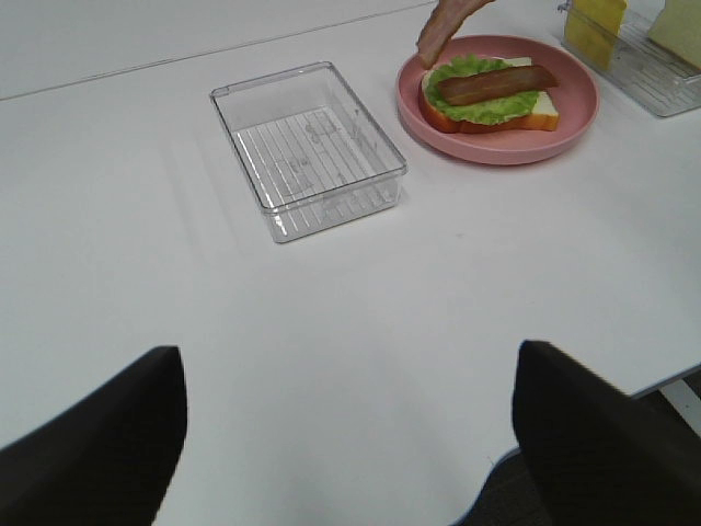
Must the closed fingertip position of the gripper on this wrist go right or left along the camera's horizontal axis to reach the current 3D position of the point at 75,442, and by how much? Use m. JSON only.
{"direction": "left", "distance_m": 0.040}

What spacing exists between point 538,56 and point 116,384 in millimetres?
625

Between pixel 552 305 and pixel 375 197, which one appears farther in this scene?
pixel 375 197

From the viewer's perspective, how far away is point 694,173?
52.3cm

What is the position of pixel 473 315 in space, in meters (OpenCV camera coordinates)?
(0.098, 0.059, 0.422)

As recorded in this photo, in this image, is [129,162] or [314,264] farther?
[129,162]

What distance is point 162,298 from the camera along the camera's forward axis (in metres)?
0.439

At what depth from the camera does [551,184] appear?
0.516 meters

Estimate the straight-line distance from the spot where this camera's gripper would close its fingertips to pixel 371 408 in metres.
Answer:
0.267

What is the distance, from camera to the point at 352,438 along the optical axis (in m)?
0.360

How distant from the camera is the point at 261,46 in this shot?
2.282 ft

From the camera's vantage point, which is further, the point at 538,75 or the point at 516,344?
the point at 538,75

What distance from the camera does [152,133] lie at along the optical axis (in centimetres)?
58.3

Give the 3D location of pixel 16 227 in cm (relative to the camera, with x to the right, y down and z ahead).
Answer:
(-30.1, -1.1, 49.5)

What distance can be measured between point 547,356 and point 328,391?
292 mm

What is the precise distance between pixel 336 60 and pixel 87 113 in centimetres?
29.5

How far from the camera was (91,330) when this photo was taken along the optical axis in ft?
1.382

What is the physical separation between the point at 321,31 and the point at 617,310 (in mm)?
508

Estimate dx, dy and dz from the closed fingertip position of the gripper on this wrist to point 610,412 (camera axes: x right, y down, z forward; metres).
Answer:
(0.042, -0.004, -0.034)

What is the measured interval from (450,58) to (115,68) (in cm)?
40.7

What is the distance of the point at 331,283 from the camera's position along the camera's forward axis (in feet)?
1.463

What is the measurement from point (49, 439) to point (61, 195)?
503 millimetres

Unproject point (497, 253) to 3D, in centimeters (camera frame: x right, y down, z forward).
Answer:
(12.8, 1.2, 46.2)

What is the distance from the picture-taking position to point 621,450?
8.0cm

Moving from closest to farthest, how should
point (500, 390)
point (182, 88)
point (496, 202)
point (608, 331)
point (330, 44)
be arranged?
point (500, 390) < point (608, 331) < point (496, 202) < point (182, 88) < point (330, 44)

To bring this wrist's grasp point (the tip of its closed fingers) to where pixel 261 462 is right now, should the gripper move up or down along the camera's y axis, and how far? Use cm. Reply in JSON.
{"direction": "down", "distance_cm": 11.3}

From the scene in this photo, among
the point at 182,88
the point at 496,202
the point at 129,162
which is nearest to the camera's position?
the point at 496,202
